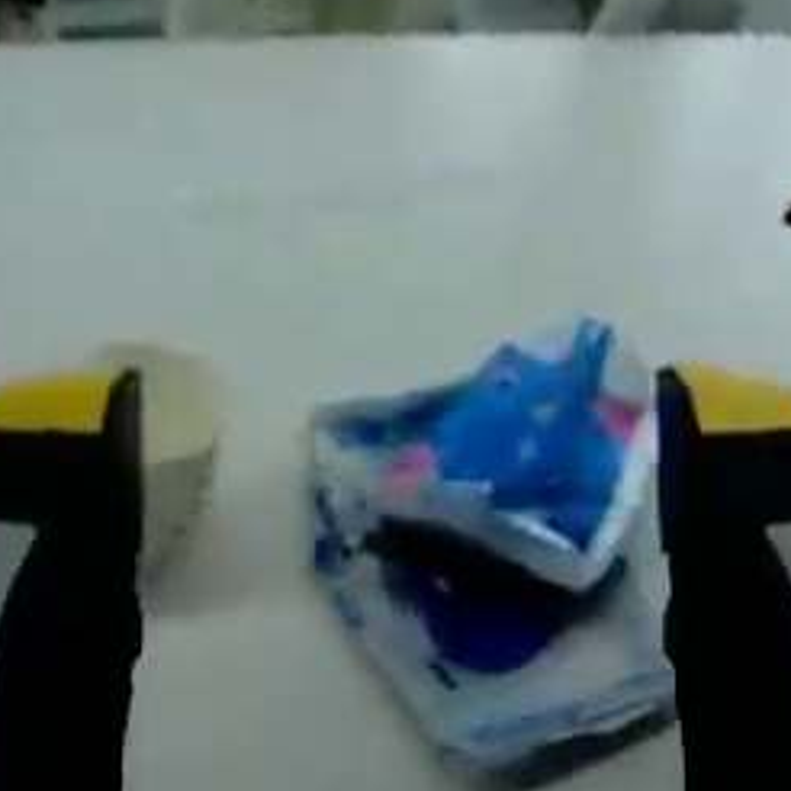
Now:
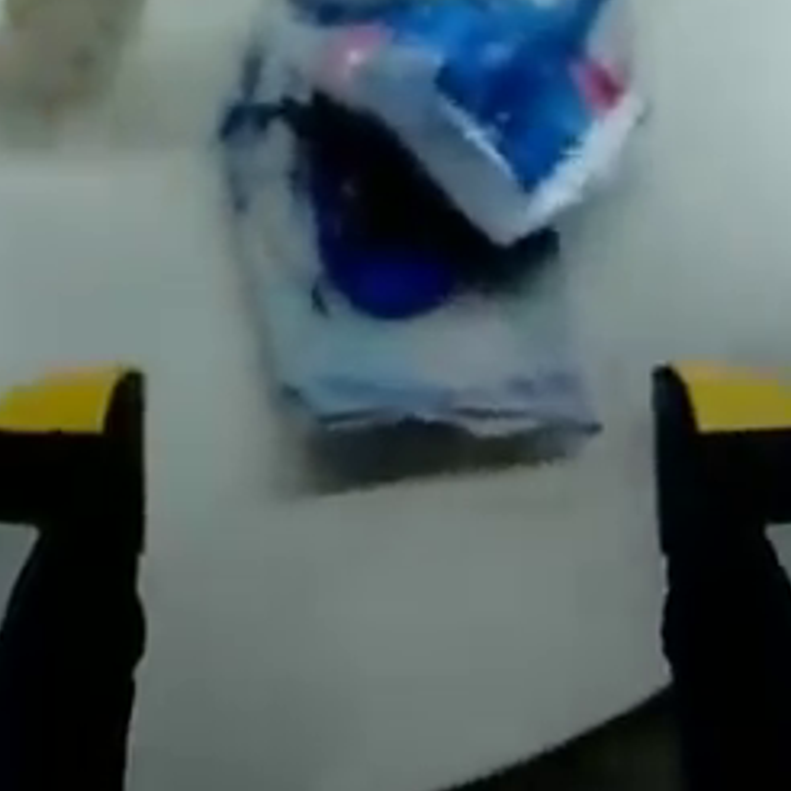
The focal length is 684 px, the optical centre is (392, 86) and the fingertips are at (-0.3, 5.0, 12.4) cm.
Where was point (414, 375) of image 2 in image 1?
[539, 706]
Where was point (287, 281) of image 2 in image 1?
[413, 668]
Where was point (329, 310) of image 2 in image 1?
[455, 680]
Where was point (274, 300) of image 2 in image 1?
[409, 686]
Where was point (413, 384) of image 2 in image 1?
[540, 713]
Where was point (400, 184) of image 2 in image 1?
[482, 570]
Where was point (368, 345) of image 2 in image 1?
[495, 697]
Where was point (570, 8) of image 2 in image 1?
[579, 367]
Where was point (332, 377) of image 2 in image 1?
[475, 729]
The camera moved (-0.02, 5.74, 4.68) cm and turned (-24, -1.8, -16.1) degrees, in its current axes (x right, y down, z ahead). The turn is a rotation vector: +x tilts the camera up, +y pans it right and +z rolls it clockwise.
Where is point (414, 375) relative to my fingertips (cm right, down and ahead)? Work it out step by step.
In image 1: (539, 706)
Lens distortion: too large to triangulate
Depth by eye ≈ 19.8 cm
Right of the camera ≈ 0.7 cm
Down from the camera ≈ 9.0 cm
Offset = (right, down, depth) - fingertips = (0.7, 9.0, 19.8) - (-0.3, 5.0, 12.4) = (1.0, 4.0, 7.4) cm
Between the fingers? no
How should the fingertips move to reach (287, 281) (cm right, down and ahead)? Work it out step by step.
In image 1: (413, 668)
Lens distortion: too large to triangulate
Depth by eye ≈ 20.9 cm
Right of the camera ≈ -3.3 cm
Down from the camera ≈ 6.2 cm
Offset = (right, down, depth) - fingertips = (-3.3, 6.2, 20.9) - (-0.3, 5.0, 12.4) = (-3.0, 1.2, 8.5) cm
Between the fingers? no
